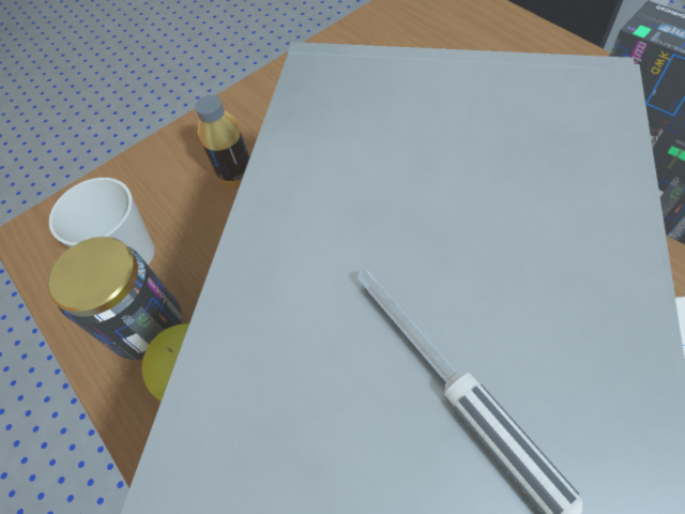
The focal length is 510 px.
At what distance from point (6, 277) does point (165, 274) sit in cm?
116.1

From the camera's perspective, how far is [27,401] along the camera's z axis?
4.172ft

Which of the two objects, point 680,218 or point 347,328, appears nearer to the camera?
point 347,328

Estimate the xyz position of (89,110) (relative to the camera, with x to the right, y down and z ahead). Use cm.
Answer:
(-90.5, -52.3, 181.4)

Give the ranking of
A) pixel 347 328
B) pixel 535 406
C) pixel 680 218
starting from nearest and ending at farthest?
pixel 535 406, pixel 347 328, pixel 680 218

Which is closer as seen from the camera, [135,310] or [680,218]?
[135,310]

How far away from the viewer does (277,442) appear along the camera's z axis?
0.240 metres

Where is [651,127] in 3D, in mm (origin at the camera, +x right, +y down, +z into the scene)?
(299, -125, 491)

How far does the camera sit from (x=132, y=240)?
0.554 metres

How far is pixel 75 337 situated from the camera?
0.565 m

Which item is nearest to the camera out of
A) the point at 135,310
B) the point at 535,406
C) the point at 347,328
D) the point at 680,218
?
the point at 535,406

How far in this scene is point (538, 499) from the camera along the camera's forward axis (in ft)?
0.681

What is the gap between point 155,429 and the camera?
0.813 feet

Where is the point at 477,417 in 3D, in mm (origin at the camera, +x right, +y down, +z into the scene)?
(60, 70, 223)

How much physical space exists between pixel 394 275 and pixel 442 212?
0.168 feet

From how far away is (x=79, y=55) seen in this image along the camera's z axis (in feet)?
6.519

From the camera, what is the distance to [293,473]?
232 millimetres

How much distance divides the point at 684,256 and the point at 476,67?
36.2 cm

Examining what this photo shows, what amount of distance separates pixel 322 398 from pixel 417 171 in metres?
0.151

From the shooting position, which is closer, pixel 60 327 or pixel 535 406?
pixel 535 406

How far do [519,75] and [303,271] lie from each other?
0.684ft

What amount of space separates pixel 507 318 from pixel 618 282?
6.3 centimetres

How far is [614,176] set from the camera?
30.2cm
